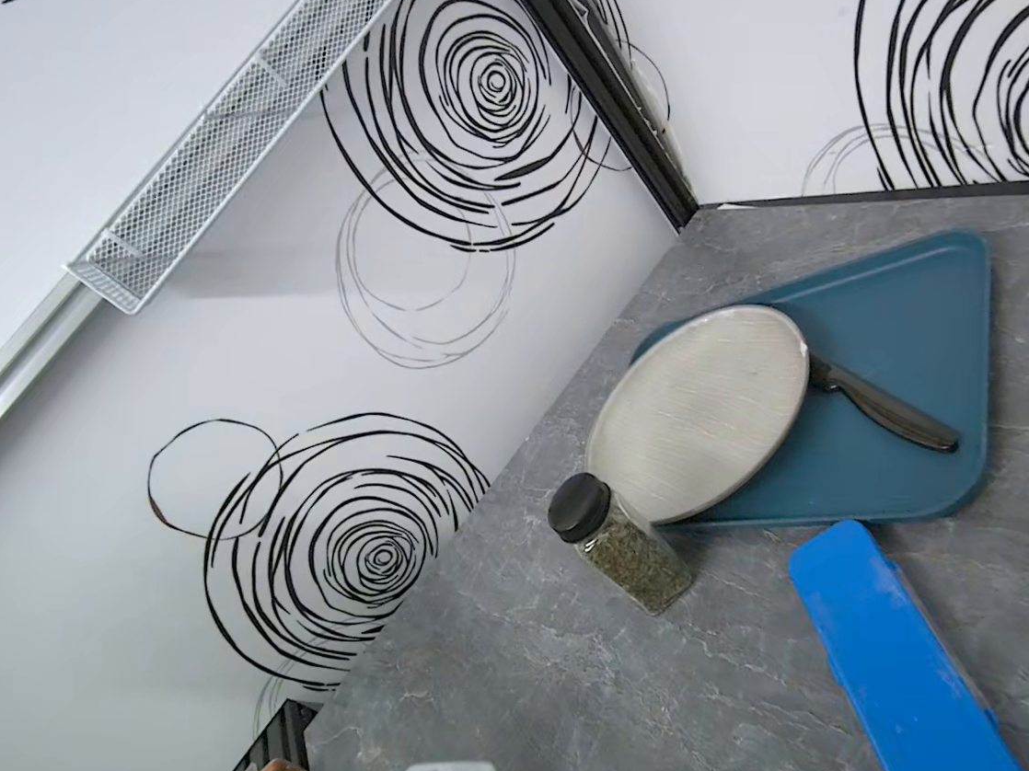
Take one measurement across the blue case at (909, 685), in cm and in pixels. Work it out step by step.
Physical size ≈ 5.0 cm
Edge pixels: (857, 712), (955, 662)
Size in the image = √((955 - 857)² + (712 - 662)²) = 110 px
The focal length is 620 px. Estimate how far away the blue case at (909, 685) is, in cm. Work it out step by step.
Distance = focal length × physical size / size in the image = 620 × 5.0 / 110 = 28.2 cm
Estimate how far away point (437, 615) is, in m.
0.615
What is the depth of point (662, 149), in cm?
74.2
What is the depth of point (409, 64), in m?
0.611
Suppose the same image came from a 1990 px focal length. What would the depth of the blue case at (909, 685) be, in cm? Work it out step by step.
Distance = focal length × physical size / size in the image = 1990 × 5.0 / 110 = 90.5 cm
